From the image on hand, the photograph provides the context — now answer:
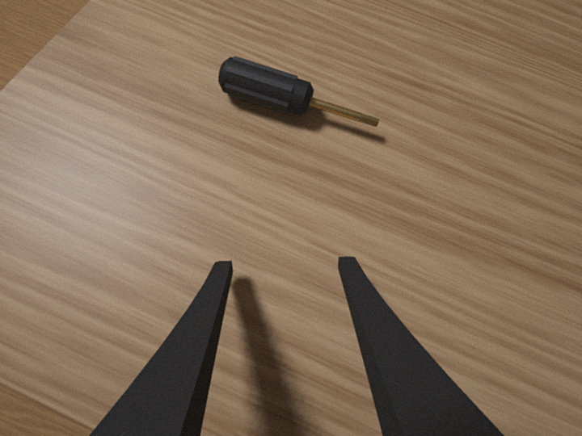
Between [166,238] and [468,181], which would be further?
[468,181]

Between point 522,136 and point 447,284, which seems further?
point 522,136

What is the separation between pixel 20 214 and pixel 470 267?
0.21 metres

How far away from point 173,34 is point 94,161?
0.298 ft

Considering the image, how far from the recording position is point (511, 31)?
0.691ft

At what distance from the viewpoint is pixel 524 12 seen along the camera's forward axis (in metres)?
0.22

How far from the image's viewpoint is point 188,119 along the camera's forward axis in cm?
16.5

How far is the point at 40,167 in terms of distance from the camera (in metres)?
0.15

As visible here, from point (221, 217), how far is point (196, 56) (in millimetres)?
101

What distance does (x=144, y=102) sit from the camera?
0.17 m

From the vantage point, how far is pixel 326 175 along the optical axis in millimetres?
162

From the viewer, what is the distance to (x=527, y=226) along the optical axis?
6.43 inches

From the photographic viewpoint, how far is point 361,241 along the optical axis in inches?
5.98

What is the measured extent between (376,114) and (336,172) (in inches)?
1.81

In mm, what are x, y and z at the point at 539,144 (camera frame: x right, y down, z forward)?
(147, -44, 182)

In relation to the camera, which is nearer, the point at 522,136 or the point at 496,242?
the point at 496,242

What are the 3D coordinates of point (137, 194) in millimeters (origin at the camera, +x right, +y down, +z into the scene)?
(-74, -12, 149)
